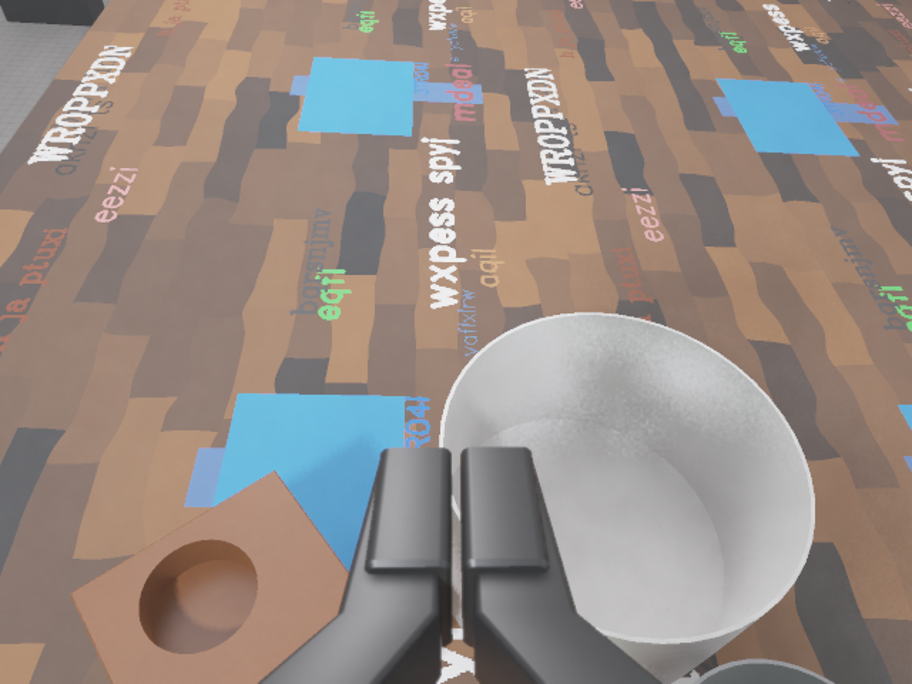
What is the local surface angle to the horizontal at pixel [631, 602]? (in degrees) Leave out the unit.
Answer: 0
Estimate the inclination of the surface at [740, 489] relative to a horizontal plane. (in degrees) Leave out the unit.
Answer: 89
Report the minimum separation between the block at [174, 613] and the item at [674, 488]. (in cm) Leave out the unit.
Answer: 3
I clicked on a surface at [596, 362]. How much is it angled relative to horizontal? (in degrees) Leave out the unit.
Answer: 89
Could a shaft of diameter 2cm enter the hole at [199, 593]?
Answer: yes
